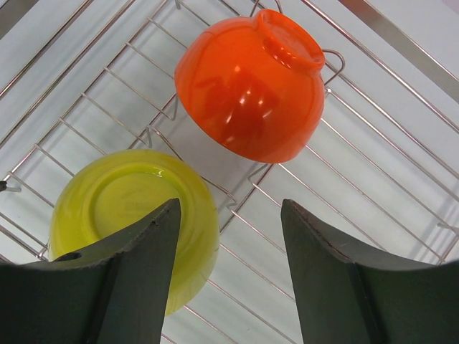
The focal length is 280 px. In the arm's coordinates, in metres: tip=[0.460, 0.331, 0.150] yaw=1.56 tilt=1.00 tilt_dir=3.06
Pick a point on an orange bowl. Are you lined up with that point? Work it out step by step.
Orange bowl: pixel (248, 87)
Where the gripper would land if it went straight down: (216, 203)
Gap right in the picture ≈ 0.012 m
Gap up in the picture ≈ 0.068 m
Picture right, in the arm's axes = (cos(yaw), sin(yaw)) = (cos(1.56), sin(1.56)) = (0.011, 1.000)
Picture up, in the arm's axes = (-sin(yaw), cos(yaw)) = (-1.000, 0.011)
Move = gap right * picture right + gap up * picture up = 0.012 * (0.011, 1.000) + 0.068 * (-1.000, 0.011) = (-0.068, 0.013) m
Goal = tip + move = (0.460, 0.331) + (-0.068, 0.013) = (0.392, 0.344) m
Distance to move = sqrt((-0.068)^2 + 0.013^2) = 0.069 m
Lined up (within 0.02 m)? 0.069 >= 0.02, so no
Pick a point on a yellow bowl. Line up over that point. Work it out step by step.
Yellow bowl: pixel (122, 201)
Where the gripper would land if it went straight down: (216, 203)
Gap right in the picture ≈ -0.059 m
Gap up in the picture ≈ 0.002 m
Picture right, in the arm's axes = (cos(yaw), sin(yaw)) = (cos(1.56), sin(1.56)) = (0.011, 1.000)
Picture up, in the arm's axes = (-sin(yaw), cos(yaw)) = (-1.000, 0.011)
Move = gap right * picture right + gap up * picture up = -0.059 * (0.011, 1.000) + 0.002 * (-1.000, 0.011) = (-0.003, -0.059) m
Goal = tip + move = (0.460, 0.331) + (-0.003, -0.059) = (0.457, 0.272) m
Distance to move = sqrt((-0.003)^2 + (-0.059)^2) = 0.059 m
Already lined up (within 0.02 m)? 0.059 >= 0.02, so no
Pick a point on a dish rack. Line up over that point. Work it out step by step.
Dish rack: pixel (405, 42)
Where the gripper would land if it went straight down: (216, 203)
Gap right in the picture ≈ 0.120 m
Gap up in the picture ≈ 0.106 m
Picture right, in the arm's axes = (cos(yaw), sin(yaw)) = (cos(1.56), sin(1.56)) = (0.011, 1.000)
Picture up, in the arm's axes = (-sin(yaw), cos(yaw)) = (-1.000, 0.011)
Move = gap right * picture right + gap up * picture up = 0.120 * (0.011, 1.000) + 0.106 * (-1.000, 0.011) = (-0.105, 0.121) m
Goal = tip + move = (0.460, 0.331) + (-0.105, 0.121) = (0.355, 0.452) m
Distance to move = sqrt((-0.105)^2 + 0.121^2) = 0.160 m
Already lined up (within 0.02 m)? 0.160 >= 0.02, so no
